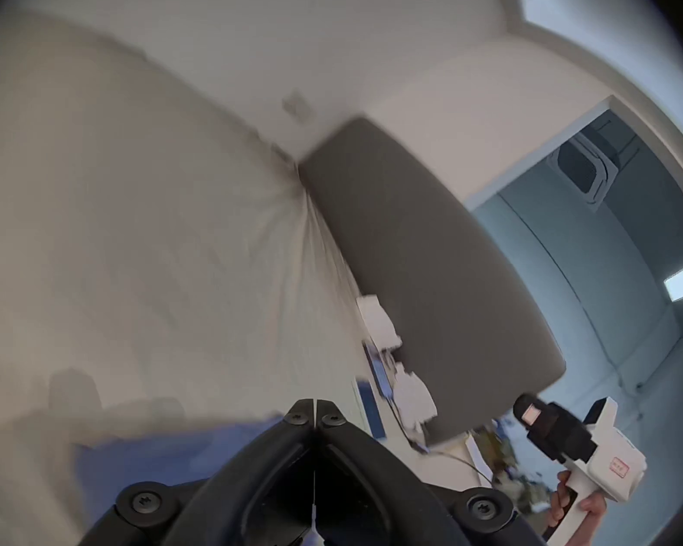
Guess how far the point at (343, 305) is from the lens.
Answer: 72.5 cm
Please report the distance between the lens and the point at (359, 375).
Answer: 55.2 cm
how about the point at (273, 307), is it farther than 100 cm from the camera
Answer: no
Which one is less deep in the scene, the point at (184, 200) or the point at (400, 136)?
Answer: the point at (184, 200)
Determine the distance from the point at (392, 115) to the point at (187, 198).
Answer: 121.2 cm
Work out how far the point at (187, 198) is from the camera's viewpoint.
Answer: 39.5 cm
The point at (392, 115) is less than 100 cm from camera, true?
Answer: no
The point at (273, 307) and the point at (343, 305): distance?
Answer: 31.7 cm
